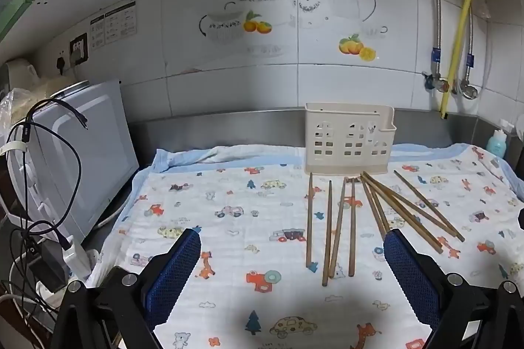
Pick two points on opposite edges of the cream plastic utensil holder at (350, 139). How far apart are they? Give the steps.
True span ≈ 15.4 cm
Edge pixels: (350, 174), (351, 104)
Span in the image = √((351 - 350)² + (174 - 104)²) = 70 px
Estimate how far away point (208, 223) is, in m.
0.357
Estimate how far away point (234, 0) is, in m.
0.409
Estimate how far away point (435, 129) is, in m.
0.597
